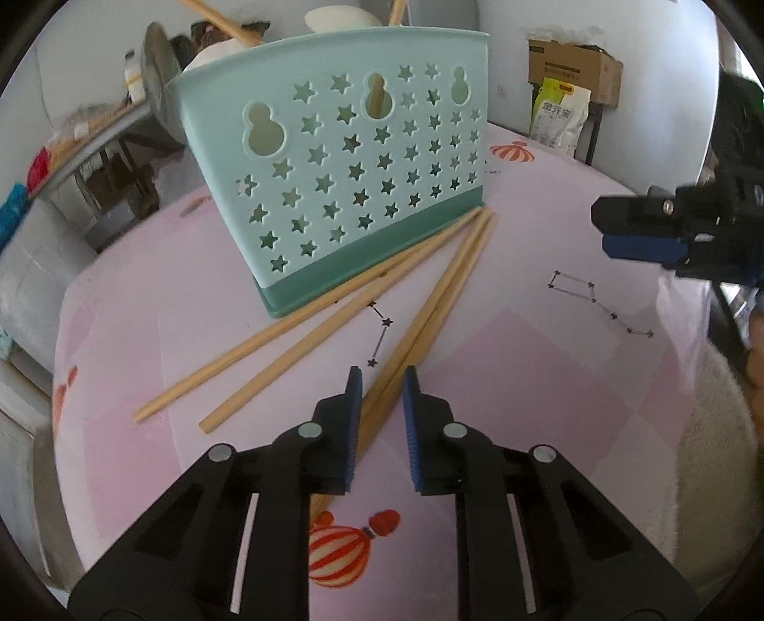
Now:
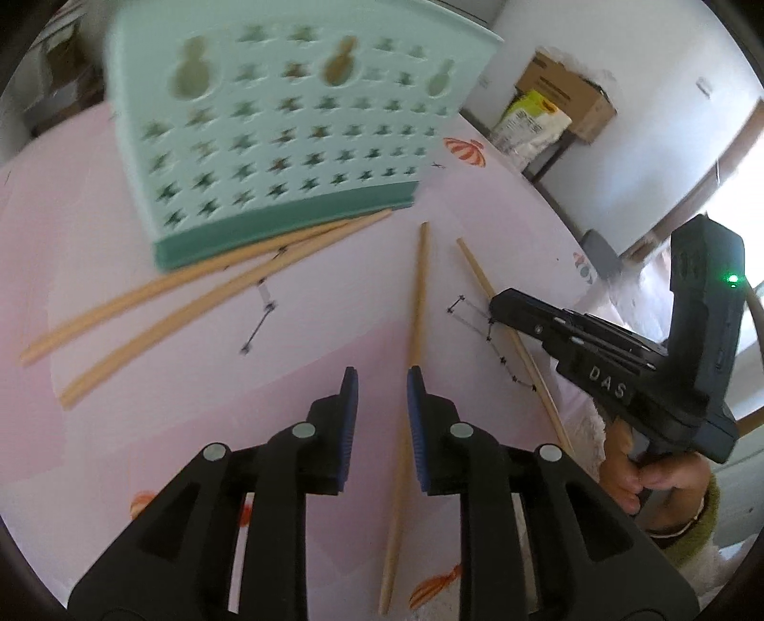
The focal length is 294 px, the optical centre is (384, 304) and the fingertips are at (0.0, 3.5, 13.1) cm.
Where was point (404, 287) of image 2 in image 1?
[503, 276]
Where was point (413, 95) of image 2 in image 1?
[445, 108]
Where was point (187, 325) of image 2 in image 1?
[310, 354]
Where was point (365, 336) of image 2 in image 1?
[482, 326]
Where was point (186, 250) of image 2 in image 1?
[295, 293]
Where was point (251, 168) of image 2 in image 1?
[335, 206]
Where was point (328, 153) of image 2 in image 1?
[397, 178]
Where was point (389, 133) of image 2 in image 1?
[440, 147]
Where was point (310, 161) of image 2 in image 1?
[384, 189]
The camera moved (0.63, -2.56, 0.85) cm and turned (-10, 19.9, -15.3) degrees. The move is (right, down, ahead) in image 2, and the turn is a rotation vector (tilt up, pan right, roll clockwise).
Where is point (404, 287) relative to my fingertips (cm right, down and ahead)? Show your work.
In image 1: (503, 276)
Lens distortion: small
Corrected for the turn = (503, 276) rotated by (10, -19.9, 15.3) degrees = (407, 245)
Parallax in y = 245 − 287 = -42 px
Pixels from centre = 245 − 304 = -59 px
Depth = (focal length × move down − pixels from centre × move ahead) ÷ parallax = (294 × (-2.56) − (-59) × 0.85) ÷ (-42) = (-752.64 − (-50.15)) ÷ (-42) = -702.49 ÷ (-42) = 16.7 cm
Right of the camera = (x − centre x) × depth ÷ focal length = (404 − 384) × 16.7 ÷ 294 = 1.1 cm
Down from the camera = (y − centre y) × depth ÷ focal length = (287 − 304) × 16.7 ÷ 294 = -1.0 cm
From the fingertips = (right, down, depth) − fingertips = (1.1, -1.0, 16.7) − (0.0, 3.5, 13.1) = (1.1, -4.5, 3.6) cm
Between the fingers? no
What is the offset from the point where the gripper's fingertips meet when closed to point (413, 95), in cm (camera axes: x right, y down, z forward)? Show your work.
In image 1: (445, 108)
Lens distortion: significant, but it mostly cancels in the depth
Corrected for the turn = (445, 108) rotated by (10, -19.9, 15.3) degrees = (406, 48)
Parallax in y = 48 − 95 = -47 px
Pixels from centre = 48 − 304 = -256 px
Depth = (focal length × move down − pixels from centre × move ahead) ÷ parallax = (294 × (-2.56) − (-256) × 0.85) ÷ (-47) = (-752.64 − (-217.6)) ÷ (-47) = -535.04 ÷ (-47) = 11.4 cm
Right of the camera ≈ 1.4 cm
Down from the camera ≈ -9.9 cm
From the fingertips = (right, down, depth) − fingertips = (1.4, -9.9, 11.4) − (0.0, 3.5, 13.1) = (1.4, -13.4, -1.7) cm
Between the fingers? no
